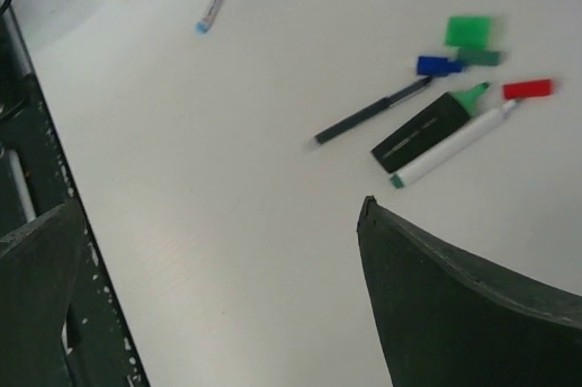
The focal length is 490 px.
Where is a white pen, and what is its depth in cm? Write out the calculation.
Position in the image: (493, 117)
Opposite edges: (393, 184), (520, 100)
Size in pixels = √((520 - 393)² + (184 - 100)²) = 152 px
Actual size ≈ 11.0 cm
Depth = focal length × actual size / size in pixels = 490 × 11.0 / 152 = 35.5 cm
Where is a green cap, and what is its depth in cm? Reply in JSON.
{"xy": [464, 97], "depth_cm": 36.3}
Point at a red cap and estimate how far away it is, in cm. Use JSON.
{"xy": [530, 89], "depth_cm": 34.9}
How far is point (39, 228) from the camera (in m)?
0.118
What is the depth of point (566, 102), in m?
0.344
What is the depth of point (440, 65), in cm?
37.8
